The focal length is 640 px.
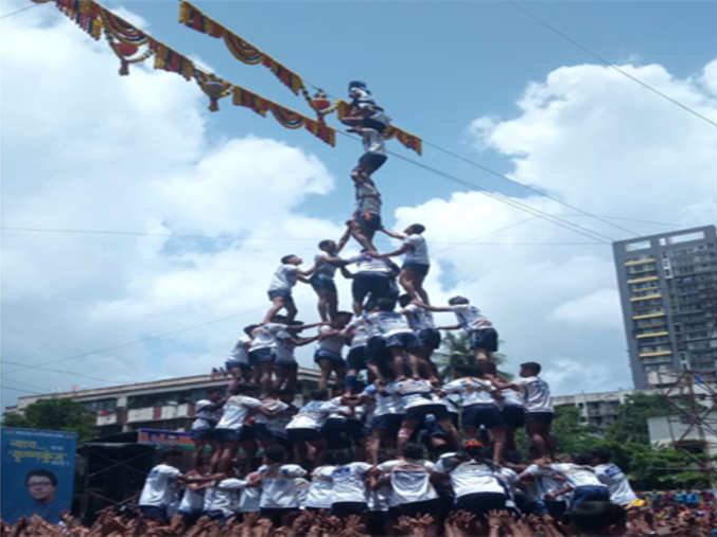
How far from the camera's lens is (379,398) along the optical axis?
32.8 ft

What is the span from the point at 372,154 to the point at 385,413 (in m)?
5.99

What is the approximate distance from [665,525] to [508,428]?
2959 millimetres

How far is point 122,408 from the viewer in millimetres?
42401

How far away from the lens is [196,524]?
8.46 metres

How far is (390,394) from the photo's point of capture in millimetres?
9905

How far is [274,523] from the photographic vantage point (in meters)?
9.32

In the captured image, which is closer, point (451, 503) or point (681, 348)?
point (451, 503)

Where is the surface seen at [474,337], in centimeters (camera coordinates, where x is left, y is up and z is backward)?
(-199, -118, -1092)

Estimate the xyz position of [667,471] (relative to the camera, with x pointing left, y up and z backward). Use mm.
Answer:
(-13537, -8917, -27868)

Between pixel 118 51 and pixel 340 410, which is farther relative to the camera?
pixel 118 51

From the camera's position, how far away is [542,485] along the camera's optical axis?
8964 mm

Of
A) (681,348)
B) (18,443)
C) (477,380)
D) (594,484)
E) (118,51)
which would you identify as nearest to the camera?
(594,484)

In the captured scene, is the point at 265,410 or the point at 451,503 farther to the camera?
the point at 265,410

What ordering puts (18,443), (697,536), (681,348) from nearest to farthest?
(697,536)
(18,443)
(681,348)

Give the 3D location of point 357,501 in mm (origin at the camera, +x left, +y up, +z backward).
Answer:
(7, -3188, -8703)

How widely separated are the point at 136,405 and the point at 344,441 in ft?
118

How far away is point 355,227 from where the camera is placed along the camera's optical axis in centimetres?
1286

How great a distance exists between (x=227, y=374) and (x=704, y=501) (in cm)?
1162

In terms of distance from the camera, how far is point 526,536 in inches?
275

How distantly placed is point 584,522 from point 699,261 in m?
82.2

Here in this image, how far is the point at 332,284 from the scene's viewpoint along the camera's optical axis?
43.4 ft

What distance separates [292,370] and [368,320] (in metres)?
2.33
